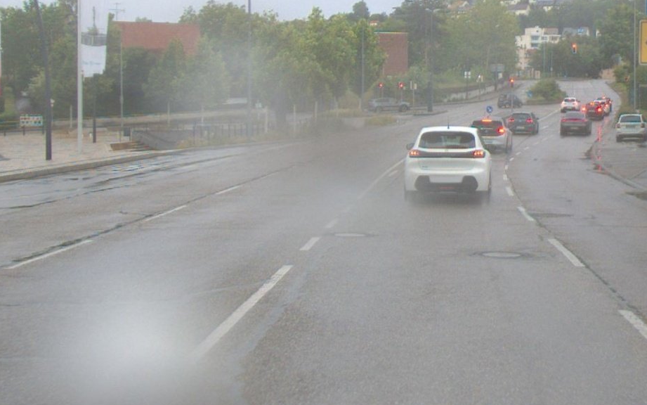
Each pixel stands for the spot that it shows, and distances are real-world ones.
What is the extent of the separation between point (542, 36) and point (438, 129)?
1097cm

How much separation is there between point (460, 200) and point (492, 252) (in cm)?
905

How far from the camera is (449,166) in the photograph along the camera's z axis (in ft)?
69.8

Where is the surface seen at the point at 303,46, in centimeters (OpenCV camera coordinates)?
(-112, -854, 6519)

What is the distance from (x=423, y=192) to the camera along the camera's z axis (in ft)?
71.7

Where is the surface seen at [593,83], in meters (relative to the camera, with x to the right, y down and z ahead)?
(7.64, -3.21, 31.49)

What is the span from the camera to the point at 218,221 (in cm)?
1848

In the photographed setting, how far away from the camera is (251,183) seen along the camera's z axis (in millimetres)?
28950

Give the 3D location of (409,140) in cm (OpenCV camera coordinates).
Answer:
(161, -110, 2133)

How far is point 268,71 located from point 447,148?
129ft

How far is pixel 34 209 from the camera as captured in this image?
72.9ft

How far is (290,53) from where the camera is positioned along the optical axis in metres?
60.2

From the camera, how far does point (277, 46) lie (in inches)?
2384

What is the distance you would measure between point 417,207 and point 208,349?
1287 cm

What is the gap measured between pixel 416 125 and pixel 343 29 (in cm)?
5438

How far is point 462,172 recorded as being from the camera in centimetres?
2117

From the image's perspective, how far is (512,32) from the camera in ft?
104
